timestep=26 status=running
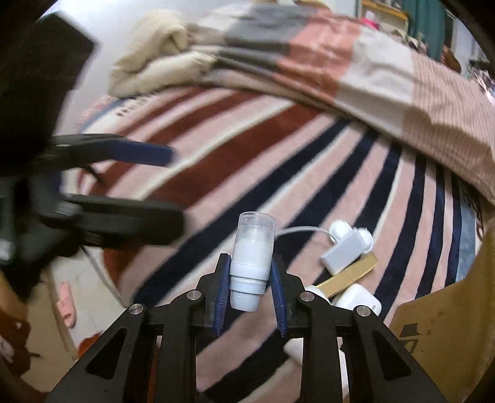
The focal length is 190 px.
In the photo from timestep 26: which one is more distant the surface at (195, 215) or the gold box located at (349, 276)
the surface at (195, 215)
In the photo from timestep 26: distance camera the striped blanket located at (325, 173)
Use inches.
10.7 inches
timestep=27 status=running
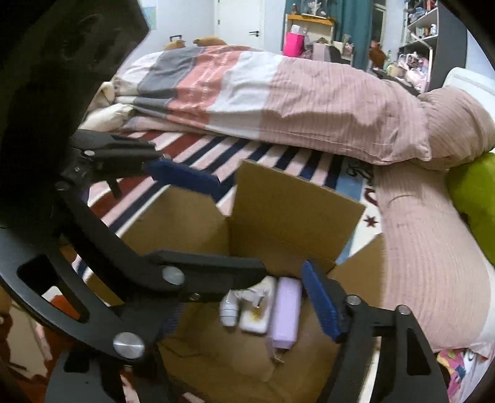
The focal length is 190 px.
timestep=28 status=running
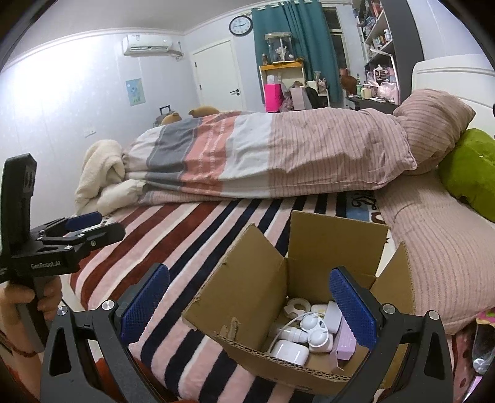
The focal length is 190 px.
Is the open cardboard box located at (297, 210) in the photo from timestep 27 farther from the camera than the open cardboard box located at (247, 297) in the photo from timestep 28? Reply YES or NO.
NO
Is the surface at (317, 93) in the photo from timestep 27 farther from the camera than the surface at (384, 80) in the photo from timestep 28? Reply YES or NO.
NO
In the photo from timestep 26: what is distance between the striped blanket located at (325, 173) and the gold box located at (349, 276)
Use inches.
6.3 inches
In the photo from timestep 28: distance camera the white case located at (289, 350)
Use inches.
8.5 inches
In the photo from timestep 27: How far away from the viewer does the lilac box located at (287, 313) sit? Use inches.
8.1 inches
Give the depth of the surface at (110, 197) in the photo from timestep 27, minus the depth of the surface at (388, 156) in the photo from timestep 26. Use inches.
3.0 inches
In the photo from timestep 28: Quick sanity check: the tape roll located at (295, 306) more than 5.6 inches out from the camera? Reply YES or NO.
YES
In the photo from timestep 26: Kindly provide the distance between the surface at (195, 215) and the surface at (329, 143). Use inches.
10.5 inches
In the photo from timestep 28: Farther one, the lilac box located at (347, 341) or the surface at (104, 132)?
the surface at (104, 132)
